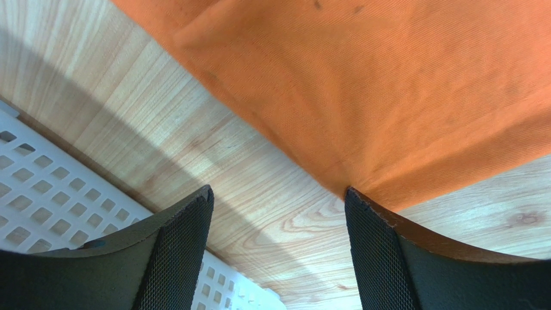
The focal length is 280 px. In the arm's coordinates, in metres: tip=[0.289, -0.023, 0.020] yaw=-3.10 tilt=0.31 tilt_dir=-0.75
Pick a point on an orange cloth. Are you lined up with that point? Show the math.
Orange cloth: pixel (393, 89)
Spot straight below the gripper: (283, 177)
Offset right in the image ≈ 0.045 m
Offset up in the image ≈ 0.059 m
Image right, in the arm's axes = (cos(yaw), sin(yaw)) = (cos(-3.10), sin(-3.10)) = (-0.999, -0.042)
Image up, in the arm's axes = (-sin(yaw), cos(yaw)) = (0.042, -0.999)
Move = offset right × image right + offset up × image up = 0.045 × (-0.999, -0.042) + 0.059 × (0.042, -0.999) = (-0.042, -0.061) m
New position = tip + move = (0.289, -0.023) + (-0.042, -0.061) = (0.247, -0.084) m
Length of the move = √((-0.042)² + (-0.061)²) = 0.074 m
Lined up (within 0.02 m)? 0.074 ≥ 0.02, so no
